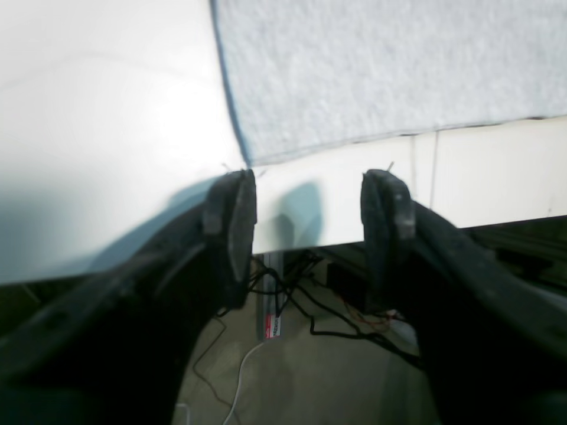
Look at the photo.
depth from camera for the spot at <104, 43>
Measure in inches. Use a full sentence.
The distance from the camera to the spot at <104, 43> is 4.2 inches.
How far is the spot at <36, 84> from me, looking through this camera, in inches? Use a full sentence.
The camera sees the spot at <36, 84> at a depth of 4.0 inches.
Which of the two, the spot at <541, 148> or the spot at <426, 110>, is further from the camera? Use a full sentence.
Looking at the spot at <541, 148> and the spot at <426, 110>, the one further back is the spot at <541, 148>.
